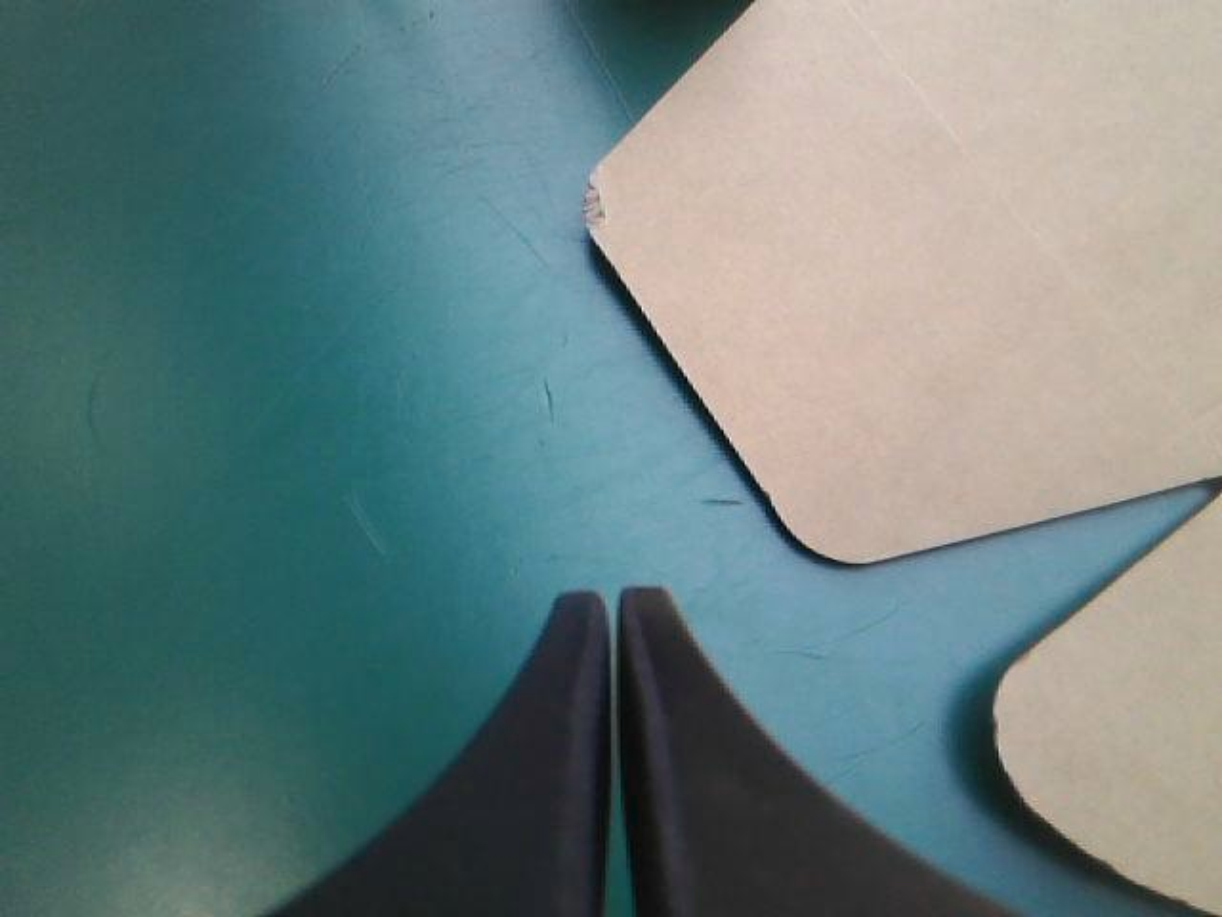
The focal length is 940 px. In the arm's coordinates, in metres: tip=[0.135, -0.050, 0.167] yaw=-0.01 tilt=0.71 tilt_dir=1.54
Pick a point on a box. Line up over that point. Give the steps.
Box: at (917, 268)
Going straight down, the gripper lands at: (608, 697)
Error right in the image ≈ 0.077 m
Error up in the image ≈ 0.097 m
Image right, in the arm's axes = (cos(yaw), sin(yaw)) = (cos(-0.01), sin(-0.01)) = (1.000, -0.010)
Image up, in the arm's axes = (-sin(yaw), cos(yaw)) = (0.010, 1.000)
Move = error right × image right + error up × image up = 0.077 × (1.000, -0.010) + 0.097 × (0.010, 1.000) = (0.078, 0.096) m
New position = tip + move = (0.135, -0.050) + (0.078, 0.096) = (0.213, 0.046) m
Distance to move = √(0.078² + 0.096²) = 0.124 m
Lined up before the move (within 0.02 m)? 0.124 ≥ 0.02, so no
